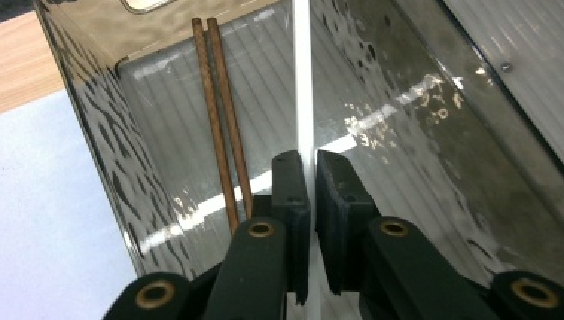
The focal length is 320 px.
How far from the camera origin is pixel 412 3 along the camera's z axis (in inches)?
5.91

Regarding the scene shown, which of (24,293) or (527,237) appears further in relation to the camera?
(24,293)

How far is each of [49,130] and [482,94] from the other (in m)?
0.258

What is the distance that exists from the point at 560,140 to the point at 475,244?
0.093 metres

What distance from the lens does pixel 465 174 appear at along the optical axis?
6.62 inches

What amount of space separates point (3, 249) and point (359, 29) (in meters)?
0.256

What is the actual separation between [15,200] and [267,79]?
18.1 cm

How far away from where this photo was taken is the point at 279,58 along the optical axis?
0.741 feet

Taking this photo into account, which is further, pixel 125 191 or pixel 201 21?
pixel 201 21

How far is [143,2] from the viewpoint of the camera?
7.83 inches

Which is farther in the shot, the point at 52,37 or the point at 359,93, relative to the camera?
the point at 359,93

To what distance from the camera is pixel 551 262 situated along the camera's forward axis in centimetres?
13.6

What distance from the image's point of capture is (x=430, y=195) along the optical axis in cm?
20.1

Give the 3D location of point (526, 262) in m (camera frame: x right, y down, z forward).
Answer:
(0.116, 0.049, 0.154)

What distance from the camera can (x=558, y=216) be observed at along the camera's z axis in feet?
0.421

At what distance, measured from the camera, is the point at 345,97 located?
0.218 m

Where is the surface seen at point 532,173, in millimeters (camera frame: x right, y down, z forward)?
(104, 6, 133)

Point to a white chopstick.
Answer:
(305, 88)
